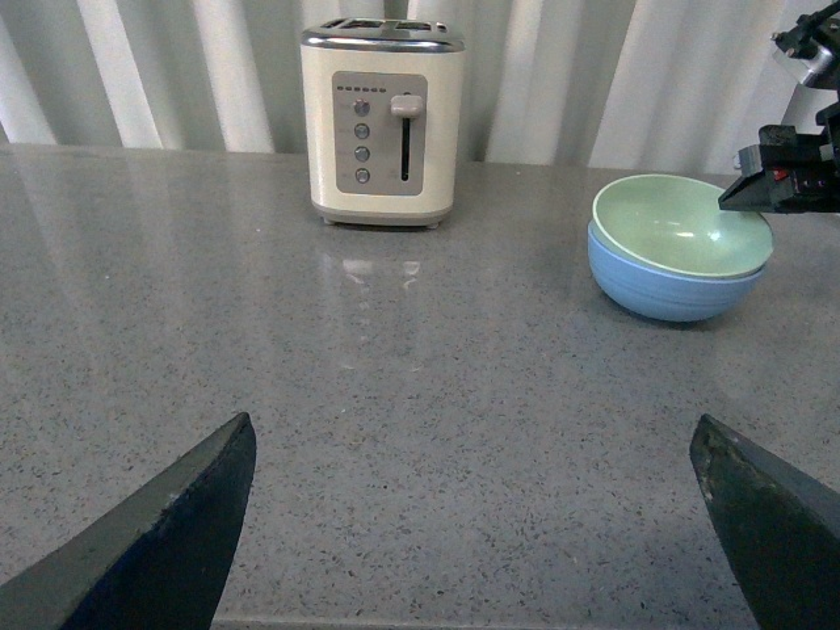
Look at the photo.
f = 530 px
side shift to align with the blue bowl at (666, 295) ... 17.0 centimeters to the right
gripper tip distance to the green bowl at (663, 222) ... 42.9 centimeters
the blue bowl at (666, 295) forward distance from tips along the gripper's axis ... 26.0 centimeters
